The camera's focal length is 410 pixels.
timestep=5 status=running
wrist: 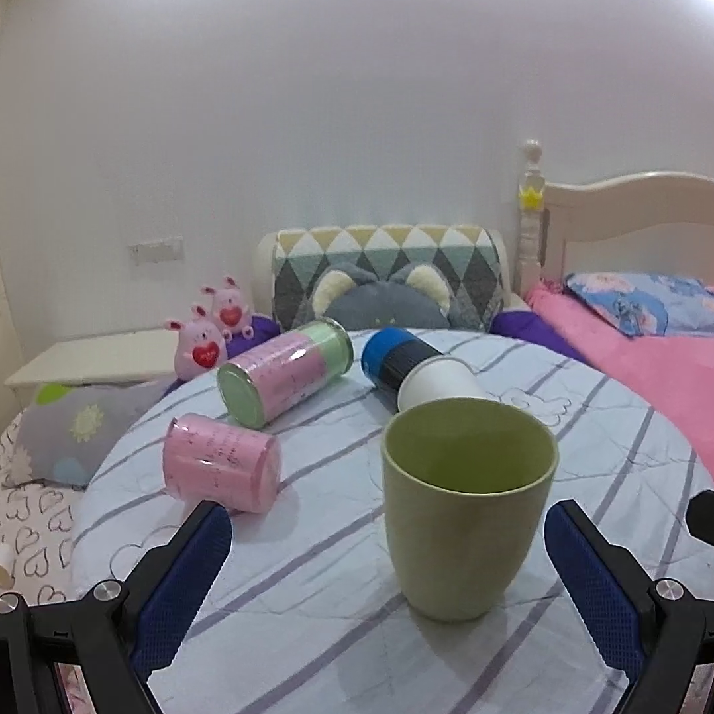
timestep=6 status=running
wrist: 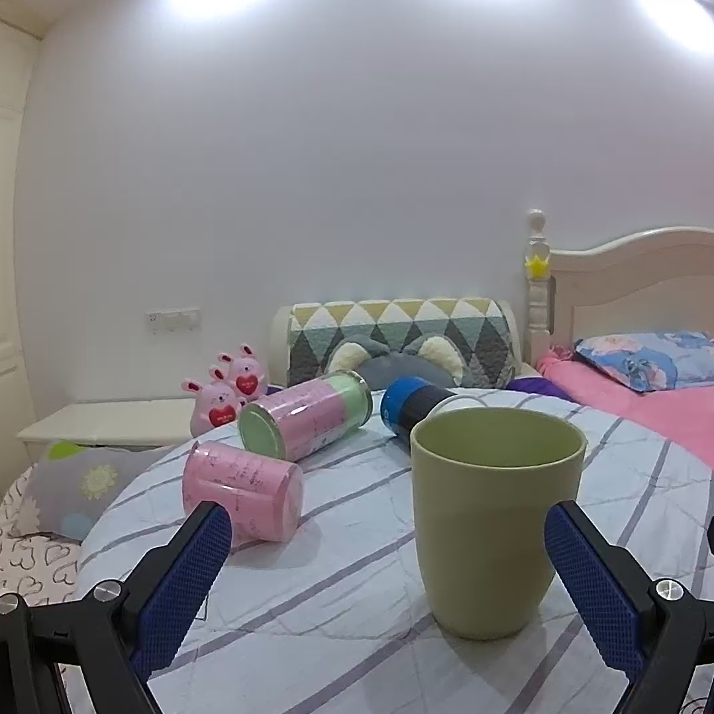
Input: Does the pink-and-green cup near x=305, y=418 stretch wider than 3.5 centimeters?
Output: yes
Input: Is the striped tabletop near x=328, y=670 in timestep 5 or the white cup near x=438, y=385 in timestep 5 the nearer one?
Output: striped tabletop
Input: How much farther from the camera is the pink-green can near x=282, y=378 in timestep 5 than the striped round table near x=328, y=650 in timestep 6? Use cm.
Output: 18.9
